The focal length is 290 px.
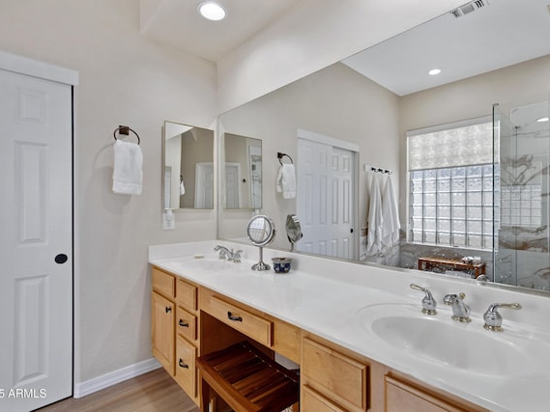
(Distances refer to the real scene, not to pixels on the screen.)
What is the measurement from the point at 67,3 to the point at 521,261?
109 inches

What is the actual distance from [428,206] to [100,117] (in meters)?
2.07

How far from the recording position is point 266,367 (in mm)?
1492

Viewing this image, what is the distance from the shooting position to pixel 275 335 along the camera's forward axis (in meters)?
1.17

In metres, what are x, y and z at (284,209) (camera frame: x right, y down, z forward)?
(0.07, 0.03, 2.02)

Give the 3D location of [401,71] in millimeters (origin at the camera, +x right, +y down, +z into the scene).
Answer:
(601, -636, 1357)

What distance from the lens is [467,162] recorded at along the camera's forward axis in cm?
114

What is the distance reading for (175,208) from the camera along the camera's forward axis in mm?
2324

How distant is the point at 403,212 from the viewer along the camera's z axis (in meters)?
1.37

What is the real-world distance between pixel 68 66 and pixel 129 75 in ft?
1.16

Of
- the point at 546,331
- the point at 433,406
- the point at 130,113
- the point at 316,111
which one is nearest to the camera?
the point at 433,406

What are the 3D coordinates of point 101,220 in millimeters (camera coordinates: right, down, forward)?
(-1161, 98, 2016)

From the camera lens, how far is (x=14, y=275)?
68.3 inches

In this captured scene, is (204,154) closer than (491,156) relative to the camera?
No

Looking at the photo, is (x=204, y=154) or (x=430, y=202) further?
(x=204, y=154)

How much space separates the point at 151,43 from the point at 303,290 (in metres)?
2.10

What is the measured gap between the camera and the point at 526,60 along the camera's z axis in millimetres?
974

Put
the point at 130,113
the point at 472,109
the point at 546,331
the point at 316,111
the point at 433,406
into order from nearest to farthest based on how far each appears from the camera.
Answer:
1. the point at 433,406
2. the point at 546,331
3. the point at 472,109
4. the point at 316,111
5. the point at 130,113

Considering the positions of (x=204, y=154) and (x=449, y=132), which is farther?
(x=204, y=154)

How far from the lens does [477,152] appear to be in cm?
111

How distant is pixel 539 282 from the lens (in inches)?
38.4

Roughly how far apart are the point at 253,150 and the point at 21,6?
1.57 metres

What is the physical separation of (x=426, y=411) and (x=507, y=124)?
0.99 metres
